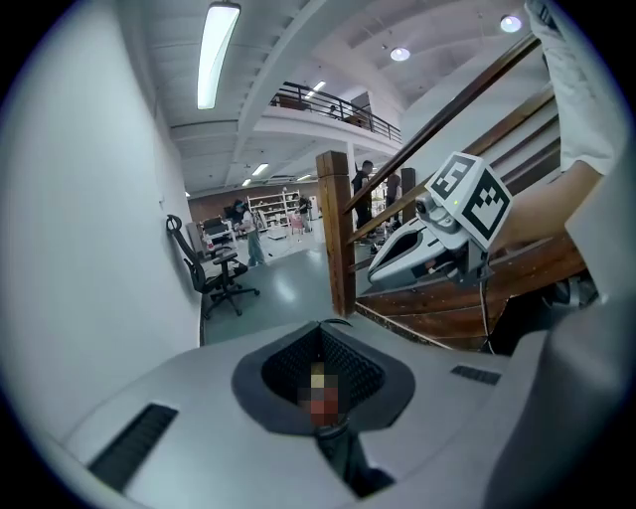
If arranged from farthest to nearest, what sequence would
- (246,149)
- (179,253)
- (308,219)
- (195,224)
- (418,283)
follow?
(308,219) > (246,149) > (195,224) > (179,253) > (418,283)

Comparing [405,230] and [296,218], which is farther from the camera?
[296,218]

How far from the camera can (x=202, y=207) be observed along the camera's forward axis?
4717 mm

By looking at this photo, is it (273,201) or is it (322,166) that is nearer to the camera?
(322,166)

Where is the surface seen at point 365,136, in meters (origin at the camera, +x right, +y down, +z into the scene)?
(1.291, -3.165, 3.458)

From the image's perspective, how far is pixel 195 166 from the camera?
302.5cm

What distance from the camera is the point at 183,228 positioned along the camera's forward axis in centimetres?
170.5

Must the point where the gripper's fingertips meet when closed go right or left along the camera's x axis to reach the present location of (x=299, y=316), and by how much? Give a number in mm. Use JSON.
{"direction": "left", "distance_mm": 185}

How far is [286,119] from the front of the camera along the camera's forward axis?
2.244 meters

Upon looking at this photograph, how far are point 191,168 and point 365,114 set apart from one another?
542.7 centimetres

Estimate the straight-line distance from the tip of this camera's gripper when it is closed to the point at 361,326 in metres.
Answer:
1.220

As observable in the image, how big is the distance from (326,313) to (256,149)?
4.160m

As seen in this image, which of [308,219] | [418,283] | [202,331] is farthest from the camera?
[308,219]

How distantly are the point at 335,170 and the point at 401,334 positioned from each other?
4.070 ft

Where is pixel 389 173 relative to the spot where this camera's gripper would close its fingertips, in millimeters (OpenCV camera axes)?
(343, -440, 548)

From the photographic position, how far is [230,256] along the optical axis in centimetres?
130.0

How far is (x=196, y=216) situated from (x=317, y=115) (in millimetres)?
5267

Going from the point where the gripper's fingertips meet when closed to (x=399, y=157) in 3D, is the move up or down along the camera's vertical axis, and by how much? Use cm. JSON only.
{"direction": "up", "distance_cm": 48.2}

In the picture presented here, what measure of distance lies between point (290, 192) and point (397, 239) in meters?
5.797

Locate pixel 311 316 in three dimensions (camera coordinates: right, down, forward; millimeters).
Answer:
(-63, 610, 1335)

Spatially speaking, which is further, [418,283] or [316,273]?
[316,273]

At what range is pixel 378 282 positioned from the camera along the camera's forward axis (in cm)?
19.1

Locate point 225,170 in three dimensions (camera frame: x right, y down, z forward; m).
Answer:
(-2.961, -2.576, 4.000)

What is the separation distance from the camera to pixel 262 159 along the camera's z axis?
399.7 centimetres

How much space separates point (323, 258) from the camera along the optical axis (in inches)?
105.15

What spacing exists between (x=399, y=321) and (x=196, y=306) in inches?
75.74

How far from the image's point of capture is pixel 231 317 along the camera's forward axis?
1.399m
